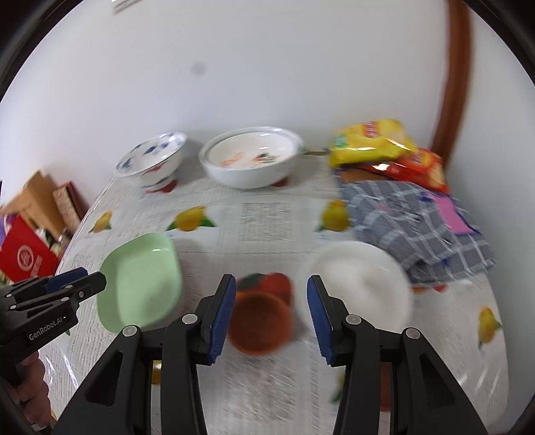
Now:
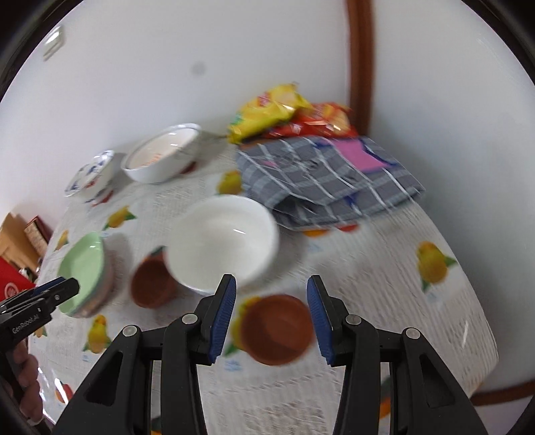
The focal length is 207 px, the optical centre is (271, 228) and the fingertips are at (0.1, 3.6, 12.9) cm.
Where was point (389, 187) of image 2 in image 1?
[472, 254]
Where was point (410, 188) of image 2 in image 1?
[488, 260]
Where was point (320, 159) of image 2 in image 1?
[423, 213]
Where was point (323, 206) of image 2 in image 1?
[428, 265]
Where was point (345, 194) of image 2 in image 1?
[444, 256]
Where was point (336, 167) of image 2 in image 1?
[436, 225]
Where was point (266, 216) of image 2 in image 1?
[401, 276]
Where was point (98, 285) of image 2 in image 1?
[173, 311]
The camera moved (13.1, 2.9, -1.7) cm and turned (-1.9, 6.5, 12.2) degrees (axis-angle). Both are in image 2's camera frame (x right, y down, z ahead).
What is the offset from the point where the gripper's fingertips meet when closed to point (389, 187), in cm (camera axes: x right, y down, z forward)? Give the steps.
Match in image 1: (472, 254)
Lens distortion: too large to triangulate
Depth ≈ 26.4 cm
Right of the camera ≈ 17.3 cm
Down from the camera ≈ -6.0 cm
Offset = (right, down, depth) − fingertips = (17.3, -6.0, 26.4) − (0.1, 3.6, 12.9) = (17.2, -9.6, 13.5) cm
If I closed now, would that point be between the fingertips? no
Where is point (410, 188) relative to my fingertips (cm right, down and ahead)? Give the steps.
Match in image 1: (488, 260)
Lens distortion: too large to triangulate
Depth ≈ 24.4 cm
Right of the camera ≈ 19.8 cm
Down from the camera ≈ -5.6 cm
Offset = (right, down, depth) − fingertips = (19.8, -5.6, 24.4) − (0.1, 3.6, 12.9) = (19.7, -9.2, 11.5) cm
If I closed now, would that point be between the fingertips? no
